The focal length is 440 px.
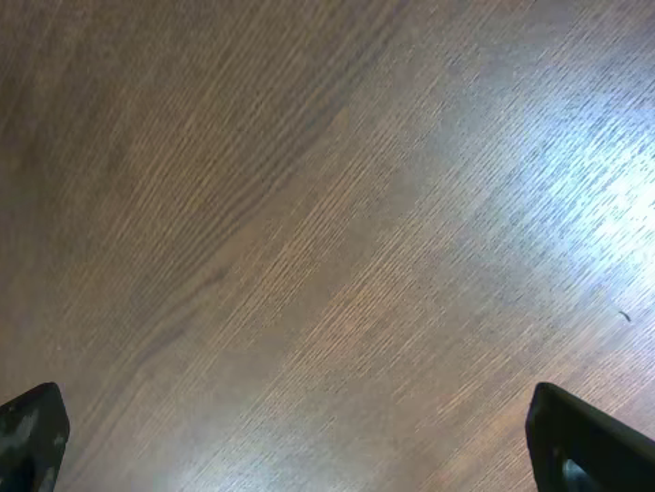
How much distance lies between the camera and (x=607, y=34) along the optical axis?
0.239 metres

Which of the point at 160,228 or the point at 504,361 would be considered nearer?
the point at 160,228

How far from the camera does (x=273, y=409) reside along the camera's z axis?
31.5 centimetres

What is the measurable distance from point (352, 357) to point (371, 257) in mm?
74

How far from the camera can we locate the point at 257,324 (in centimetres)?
29.0

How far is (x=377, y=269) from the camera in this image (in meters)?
0.280

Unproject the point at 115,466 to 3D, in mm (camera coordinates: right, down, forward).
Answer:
(-163, 169, 328)

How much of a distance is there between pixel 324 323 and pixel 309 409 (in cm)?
7.1

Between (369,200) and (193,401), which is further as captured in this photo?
(193,401)

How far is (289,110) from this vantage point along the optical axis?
24.3cm

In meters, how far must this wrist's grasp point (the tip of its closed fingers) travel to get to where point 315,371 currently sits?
0.216

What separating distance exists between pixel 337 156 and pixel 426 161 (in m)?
0.051

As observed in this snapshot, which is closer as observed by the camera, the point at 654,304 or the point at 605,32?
the point at 605,32

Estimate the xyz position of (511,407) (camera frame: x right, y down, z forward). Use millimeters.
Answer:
(131, 116, 324)

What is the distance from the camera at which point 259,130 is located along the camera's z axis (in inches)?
9.70

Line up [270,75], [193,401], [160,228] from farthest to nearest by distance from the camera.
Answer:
[193,401] → [160,228] → [270,75]

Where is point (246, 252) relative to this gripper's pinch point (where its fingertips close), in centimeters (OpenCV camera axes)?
(-4.5, -3.1, 17.7)

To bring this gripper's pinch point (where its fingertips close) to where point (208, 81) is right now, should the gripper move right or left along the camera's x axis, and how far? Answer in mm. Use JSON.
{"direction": "left", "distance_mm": 59}

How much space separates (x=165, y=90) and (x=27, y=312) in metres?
0.174

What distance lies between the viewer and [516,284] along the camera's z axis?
0.947 ft

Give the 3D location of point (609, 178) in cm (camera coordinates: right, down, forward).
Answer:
(16.4, -4.0, 26.7)

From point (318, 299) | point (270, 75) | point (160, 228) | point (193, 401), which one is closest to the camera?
point (270, 75)

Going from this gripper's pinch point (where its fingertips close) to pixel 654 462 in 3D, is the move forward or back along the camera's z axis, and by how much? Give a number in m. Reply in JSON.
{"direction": "back", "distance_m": 0.028}

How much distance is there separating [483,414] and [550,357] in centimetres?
6.2

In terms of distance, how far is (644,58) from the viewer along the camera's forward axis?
0.244 metres

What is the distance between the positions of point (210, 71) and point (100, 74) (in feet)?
0.198

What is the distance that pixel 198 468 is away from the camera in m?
0.332
